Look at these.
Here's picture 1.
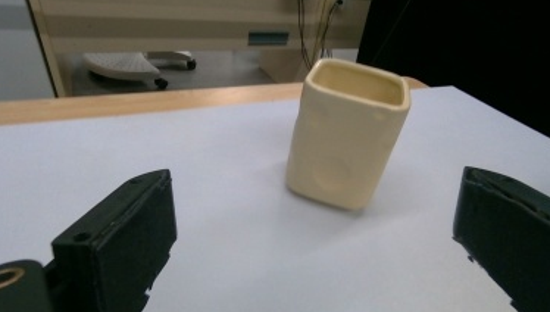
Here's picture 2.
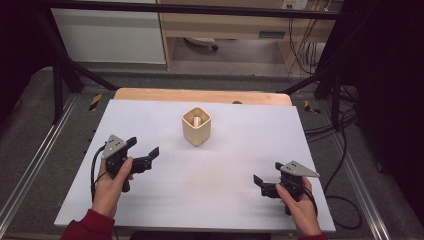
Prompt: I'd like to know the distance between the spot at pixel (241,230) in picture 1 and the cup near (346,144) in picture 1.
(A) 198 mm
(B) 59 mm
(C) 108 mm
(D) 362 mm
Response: (C)

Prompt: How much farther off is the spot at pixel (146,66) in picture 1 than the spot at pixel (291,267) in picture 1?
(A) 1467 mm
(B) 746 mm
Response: (A)

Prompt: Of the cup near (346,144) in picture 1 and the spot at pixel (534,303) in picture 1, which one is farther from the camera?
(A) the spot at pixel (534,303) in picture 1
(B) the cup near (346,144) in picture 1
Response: (B)

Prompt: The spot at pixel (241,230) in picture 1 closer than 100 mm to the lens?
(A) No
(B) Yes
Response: (A)

